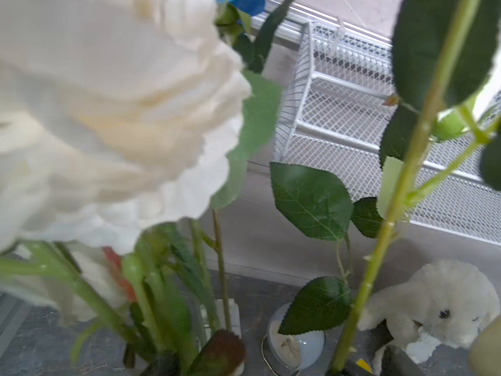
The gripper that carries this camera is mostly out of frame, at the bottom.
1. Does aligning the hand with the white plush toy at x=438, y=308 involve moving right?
Yes.
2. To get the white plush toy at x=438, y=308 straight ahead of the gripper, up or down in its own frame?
To aim directly at the white plush toy at x=438, y=308, the end effector must shift, in its own frame, down.
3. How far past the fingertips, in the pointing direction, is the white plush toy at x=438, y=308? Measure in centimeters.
Moving straight along its axis, the tool tip reaches the level of the white plush toy at x=438, y=308 after 24.4 cm.
